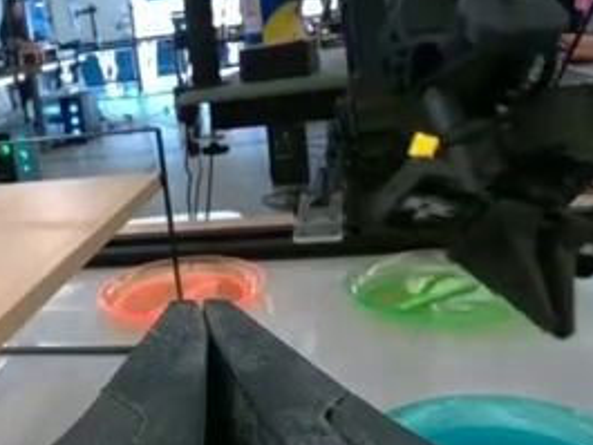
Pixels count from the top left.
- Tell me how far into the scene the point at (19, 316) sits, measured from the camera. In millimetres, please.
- Roughly 301 millimetres.
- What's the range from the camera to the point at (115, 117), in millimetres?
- It's about 4661 millimetres away.
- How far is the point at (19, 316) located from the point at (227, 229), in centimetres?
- Straight line: 53.7 centimetres.
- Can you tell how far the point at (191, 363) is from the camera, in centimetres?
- The point at (191, 363) sits about 8.3 centimetres away.
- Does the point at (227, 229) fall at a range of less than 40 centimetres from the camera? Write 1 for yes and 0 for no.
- 0
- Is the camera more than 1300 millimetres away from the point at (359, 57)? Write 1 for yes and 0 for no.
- 0
